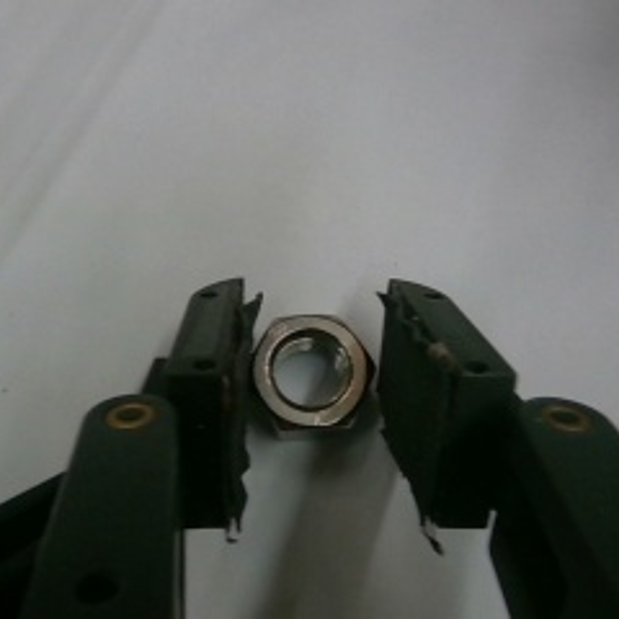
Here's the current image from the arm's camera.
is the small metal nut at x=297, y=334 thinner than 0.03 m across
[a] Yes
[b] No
a
